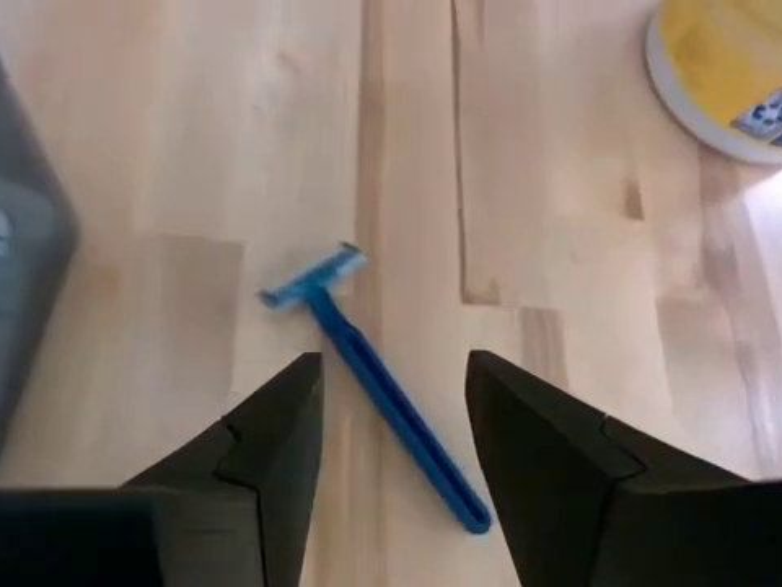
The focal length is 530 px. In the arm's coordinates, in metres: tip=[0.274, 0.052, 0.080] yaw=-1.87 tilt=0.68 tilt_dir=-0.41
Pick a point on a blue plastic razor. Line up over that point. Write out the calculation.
Blue plastic razor: pixel (383, 392)
Going straight down, the gripper lands at: (365, 422)
Error right in the image: about 0.006 m
Error up in the image: about 0.010 m
Image right, in the arm's axes = (cos(yaw), sin(yaw)) = (cos(-1.87), sin(-1.87)) = (-0.295, -0.956)
Image up, in the arm's axes = (-sin(yaw), cos(yaw)) = (0.956, -0.295)
Move = error right * image right + error up * image up = 0.006 * (-0.295, -0.956) + 0.010 * (0.956, -0.295) = (0.008, -0.009) m
Goal = tip + move = (0.274, 0.052) + (0.008, -0.009) = (0.282, 0.043) m
Distance to move = sqrt(0.008^2 + (-0.009)^2) = 0.012 m
Lined up already (within 0.02 m)? 0.012 < 0.02, so yes
